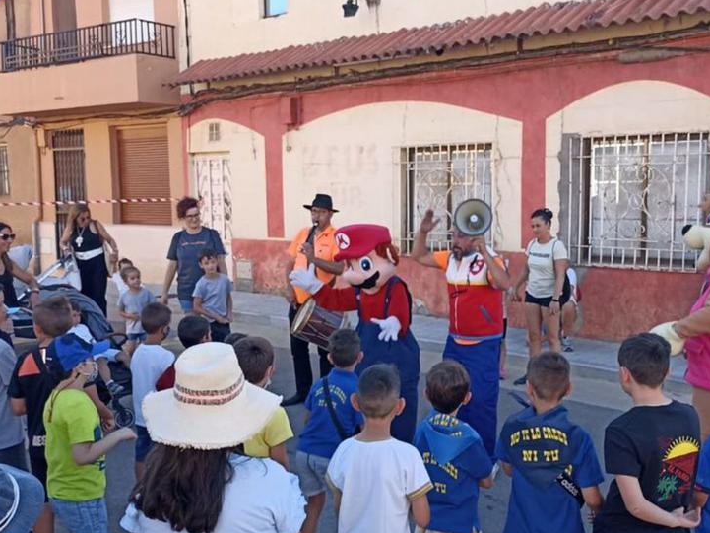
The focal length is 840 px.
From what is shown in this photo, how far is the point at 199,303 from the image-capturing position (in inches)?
297

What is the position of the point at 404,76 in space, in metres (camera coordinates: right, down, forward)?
(0.68, -2.57, 11.41)

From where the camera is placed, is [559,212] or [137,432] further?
[559,212]

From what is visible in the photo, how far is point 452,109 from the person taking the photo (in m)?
10.9

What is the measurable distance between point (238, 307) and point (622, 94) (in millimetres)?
6403

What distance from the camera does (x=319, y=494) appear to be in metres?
4.16

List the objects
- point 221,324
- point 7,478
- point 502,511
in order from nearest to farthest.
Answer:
point 7,478 → point 502,511 → point 221,324

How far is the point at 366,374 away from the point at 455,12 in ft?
28.4

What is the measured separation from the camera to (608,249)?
31.2 feet

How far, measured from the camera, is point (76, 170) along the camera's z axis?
56.6 ft

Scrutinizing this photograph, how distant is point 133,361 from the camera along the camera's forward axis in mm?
4647

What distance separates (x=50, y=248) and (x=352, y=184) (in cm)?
801

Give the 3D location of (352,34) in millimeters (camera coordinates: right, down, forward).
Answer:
(-26, -3328, 12233)

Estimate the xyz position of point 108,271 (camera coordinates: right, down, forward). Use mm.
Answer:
(-2941, 66, 10479)

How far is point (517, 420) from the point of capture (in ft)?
10.3

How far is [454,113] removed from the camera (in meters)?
10.9

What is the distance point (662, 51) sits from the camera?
8666 millimetres

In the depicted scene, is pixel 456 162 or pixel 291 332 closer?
pixel 291 332

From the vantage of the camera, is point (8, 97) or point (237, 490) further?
point (8, 97)

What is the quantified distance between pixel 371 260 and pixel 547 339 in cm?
404

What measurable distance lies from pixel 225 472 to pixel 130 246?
14255 millimetres

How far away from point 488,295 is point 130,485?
270 centimetres

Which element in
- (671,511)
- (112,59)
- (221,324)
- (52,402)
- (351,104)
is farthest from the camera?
(112,59)
